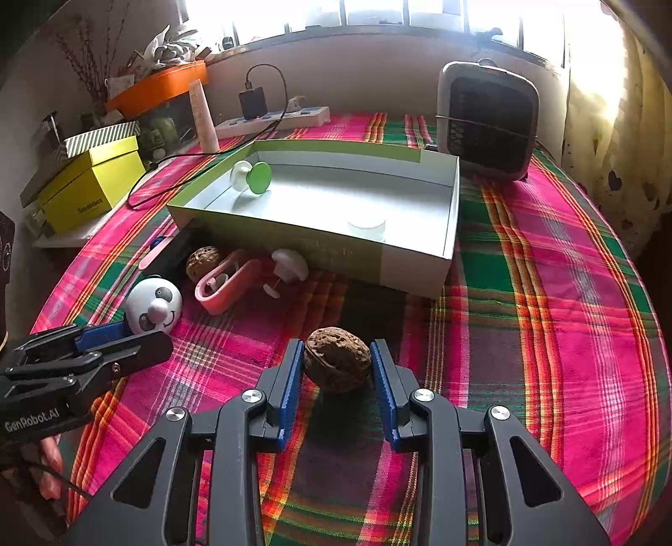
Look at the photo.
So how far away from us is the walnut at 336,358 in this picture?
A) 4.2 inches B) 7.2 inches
A

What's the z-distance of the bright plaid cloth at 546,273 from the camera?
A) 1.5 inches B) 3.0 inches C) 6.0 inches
C

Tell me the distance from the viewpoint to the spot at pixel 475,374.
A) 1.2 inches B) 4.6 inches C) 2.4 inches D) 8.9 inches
B

